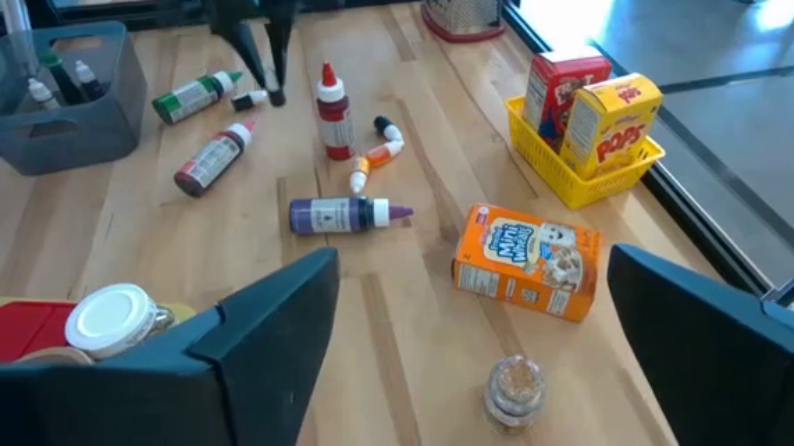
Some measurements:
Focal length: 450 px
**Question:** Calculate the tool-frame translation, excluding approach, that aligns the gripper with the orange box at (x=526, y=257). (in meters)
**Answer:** To line the gripper up with the orange box at (x=526, y=257) in its own frame, it should move 0.062 meters to the right and 0.136 meters down.

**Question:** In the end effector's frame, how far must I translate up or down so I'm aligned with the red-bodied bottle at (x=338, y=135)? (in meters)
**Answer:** The up/down move of the end effector in its own frame that lines it up with the red-bodied bottle at (x=338, y=135) is 0.064 meters down.

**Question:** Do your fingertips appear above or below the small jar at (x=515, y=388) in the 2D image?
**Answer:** The fingertips appear above the small jar at (x=515, y=388) in the 2D image.

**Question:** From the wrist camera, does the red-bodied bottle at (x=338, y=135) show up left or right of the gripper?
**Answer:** I'd say left.

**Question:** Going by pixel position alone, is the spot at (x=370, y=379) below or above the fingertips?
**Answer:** The spot at (x=370, y=379) appears below the fingertips in the shot.

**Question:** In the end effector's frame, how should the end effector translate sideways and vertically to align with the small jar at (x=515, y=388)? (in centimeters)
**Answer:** To center the small jar at (x=515, y=388) on the tool axis, the gripper moves 3.8 centimeters to the right and 17.4 centimeters down.

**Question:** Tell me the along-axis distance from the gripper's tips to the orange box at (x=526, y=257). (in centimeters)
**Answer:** Around 25.1 centimeters to go.

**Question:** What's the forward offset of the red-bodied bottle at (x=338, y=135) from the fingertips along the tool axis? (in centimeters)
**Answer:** 40.0 centimeters in the pointing direction.

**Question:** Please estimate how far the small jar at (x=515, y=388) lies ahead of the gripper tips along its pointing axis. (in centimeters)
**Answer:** I'd say 14.1 centimeters.

